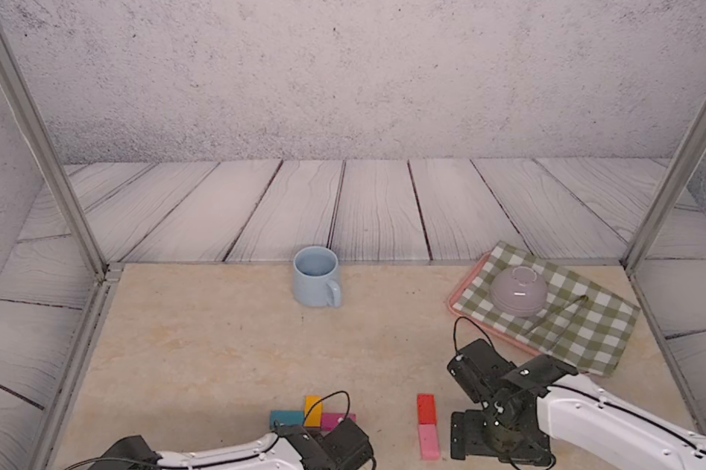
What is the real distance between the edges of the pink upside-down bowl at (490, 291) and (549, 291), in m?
0.113
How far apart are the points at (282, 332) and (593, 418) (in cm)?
67.9
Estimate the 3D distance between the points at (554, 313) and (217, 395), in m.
0.681
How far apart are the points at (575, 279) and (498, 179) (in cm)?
27.9
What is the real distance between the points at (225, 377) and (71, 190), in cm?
48.3
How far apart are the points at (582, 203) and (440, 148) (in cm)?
33.4
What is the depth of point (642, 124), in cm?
102.7
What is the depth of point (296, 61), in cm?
93.8
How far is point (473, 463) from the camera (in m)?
0.942
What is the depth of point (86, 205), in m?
1.154
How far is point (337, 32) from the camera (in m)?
0.901
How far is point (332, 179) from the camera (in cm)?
111.3
